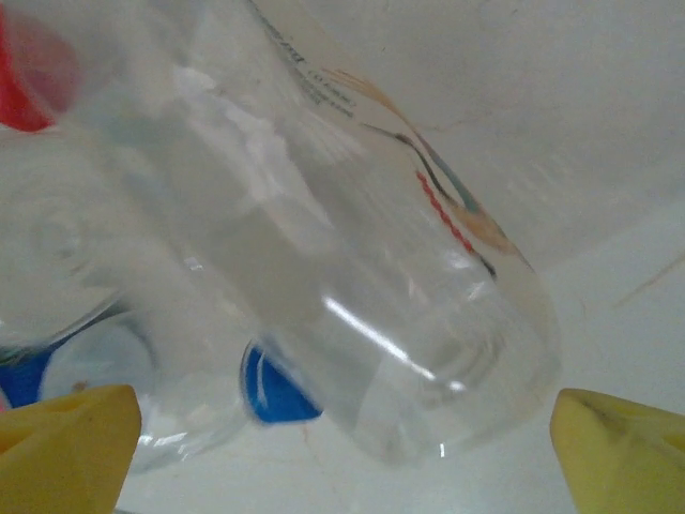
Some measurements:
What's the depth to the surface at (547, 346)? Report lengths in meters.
0.154
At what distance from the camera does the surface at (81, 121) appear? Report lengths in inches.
5.8
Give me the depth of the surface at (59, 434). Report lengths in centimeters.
7.0
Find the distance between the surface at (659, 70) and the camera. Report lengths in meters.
0.111
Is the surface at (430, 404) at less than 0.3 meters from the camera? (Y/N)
Y
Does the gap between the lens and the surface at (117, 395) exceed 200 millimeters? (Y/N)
N
